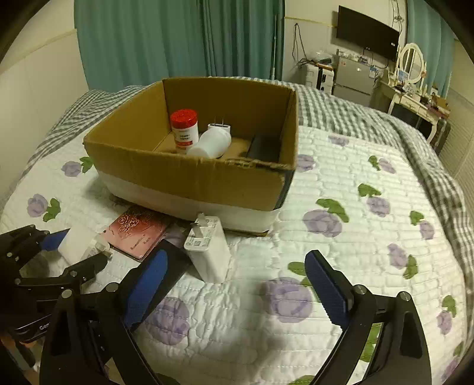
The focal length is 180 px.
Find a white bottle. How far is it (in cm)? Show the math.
Position in the image: (212, 144)
Opposite edges: (200, 137), (221, 155)
Size in the image = √((221 - 200)² + (155 - 137)²) = 28 px
True size ≈ 3.9 cm
Distance = focal length · true size / size in the image = 180 · 3.9 / 28 = 25.1 cm
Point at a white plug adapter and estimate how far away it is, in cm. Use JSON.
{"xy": [207, 249], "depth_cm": 13.3}
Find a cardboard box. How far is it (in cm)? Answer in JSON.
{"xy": [184, 175], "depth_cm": 13.4}
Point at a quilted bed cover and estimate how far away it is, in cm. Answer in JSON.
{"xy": [355, 222], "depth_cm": 19.9}
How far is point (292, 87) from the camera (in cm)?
43.6
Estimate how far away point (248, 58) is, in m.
1.670
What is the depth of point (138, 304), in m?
0.066
